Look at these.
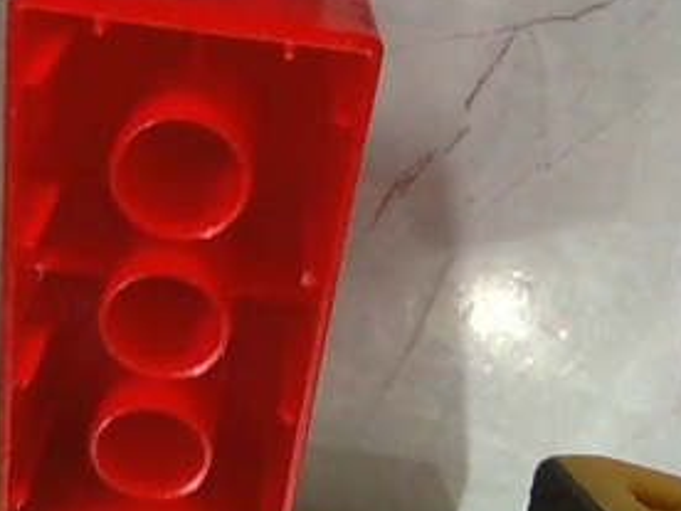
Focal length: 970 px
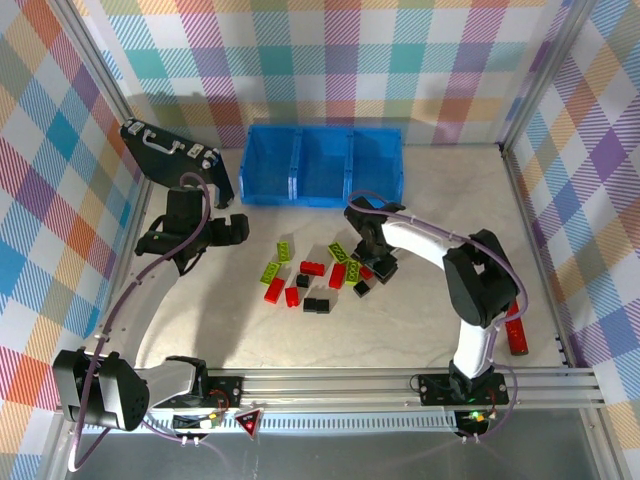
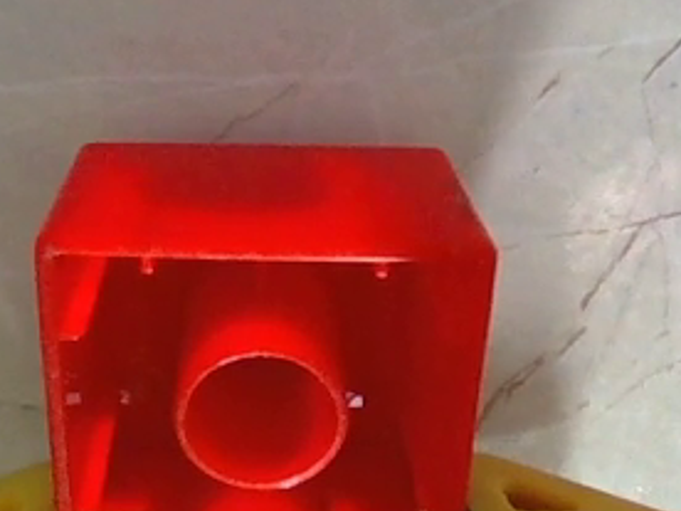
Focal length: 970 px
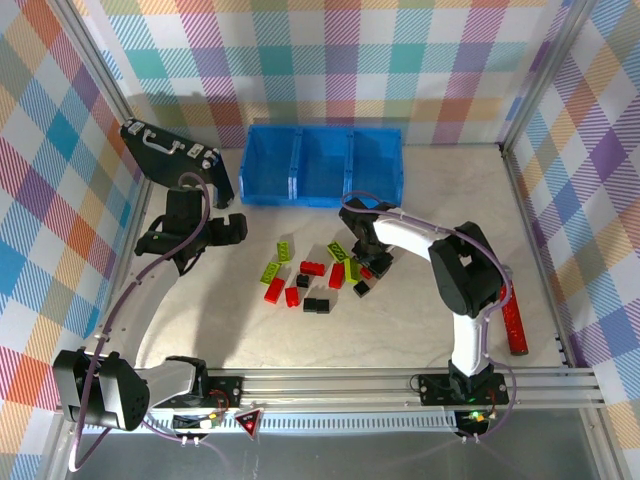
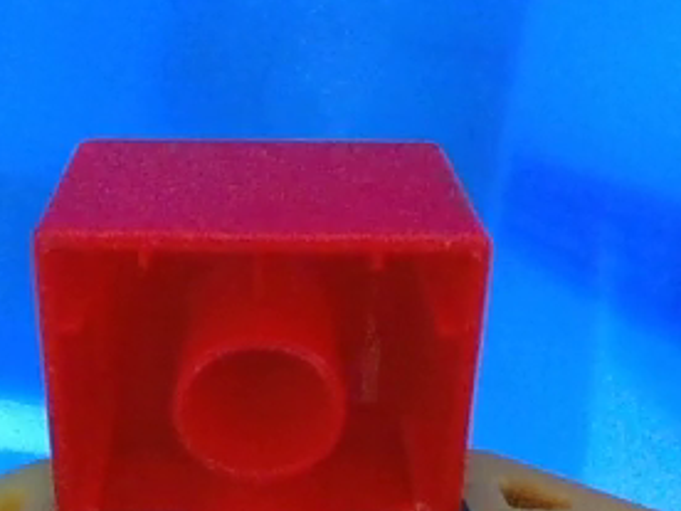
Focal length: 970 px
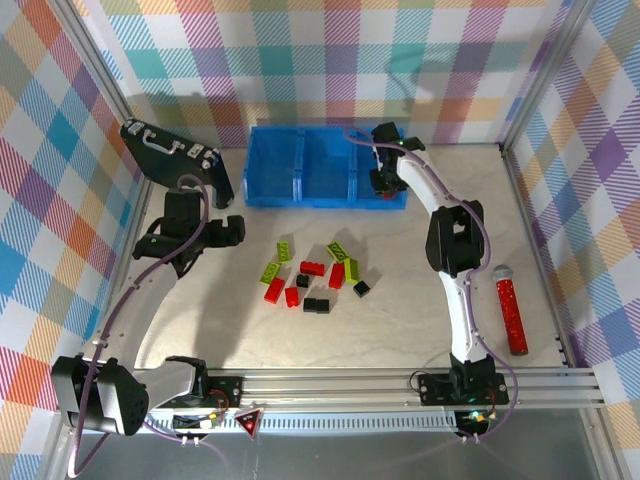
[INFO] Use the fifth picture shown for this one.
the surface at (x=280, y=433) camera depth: 7.7 centimetres
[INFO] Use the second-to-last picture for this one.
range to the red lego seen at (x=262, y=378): 7.7 centimetres
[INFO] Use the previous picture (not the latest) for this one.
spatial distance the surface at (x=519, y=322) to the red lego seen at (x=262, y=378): 9.2 centimetres
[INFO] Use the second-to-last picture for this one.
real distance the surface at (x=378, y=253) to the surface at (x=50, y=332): 2.5 centimetres
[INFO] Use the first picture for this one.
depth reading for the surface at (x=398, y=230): 11.6 centimetres
